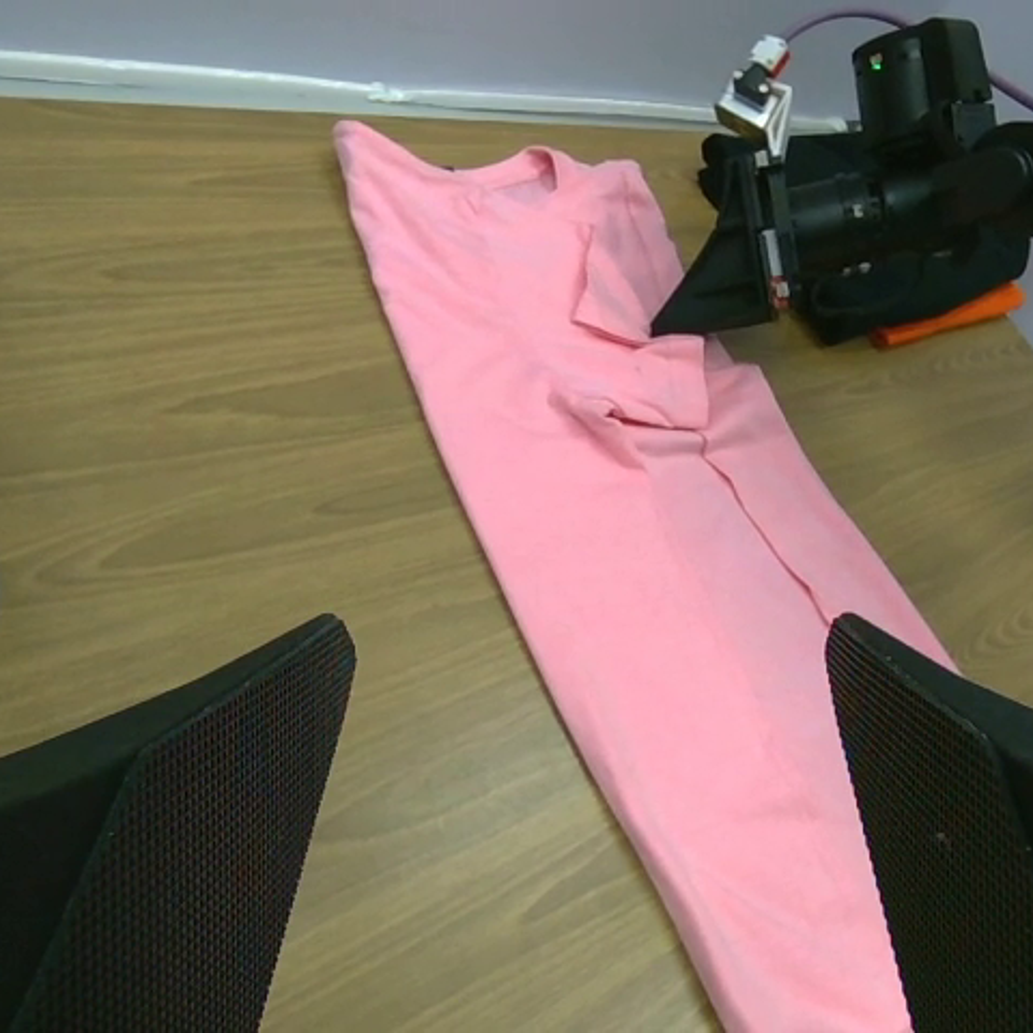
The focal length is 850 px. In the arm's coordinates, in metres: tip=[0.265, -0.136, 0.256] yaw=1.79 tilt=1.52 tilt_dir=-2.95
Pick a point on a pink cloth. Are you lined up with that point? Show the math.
Pink cloth: pixel (678, 560)
Going straight down, the gripper lands at: (373, 904)
Error right in the image ≈ 0.142 m
Error up in the image ≈ 0.196 m
Image right, in the arm's axes = (cos(yaw), sin(yaw)) = (cos(1.79), sin(1.79)) = (-0.217, 0.976)
Image up, in the arm's axes = (-sin(yaw), cos(yaw)) = (-0.976, -0.217)
Move = error right × image right + error up × image up = 0.142 × (-0.217, 0.976) + 0.196 × (-0.976, -0.217) = (-0.222, 0.096) m
New position = tip + move = (0.265, -0.136) + (-0.222, 0.096) = (0.043, -0.040) m
Length of the move = √((-0.222)² + 0.096²) = 0.242 m
Lined up (within 0.02 m)? 0.242 ≥ 0.02, so no
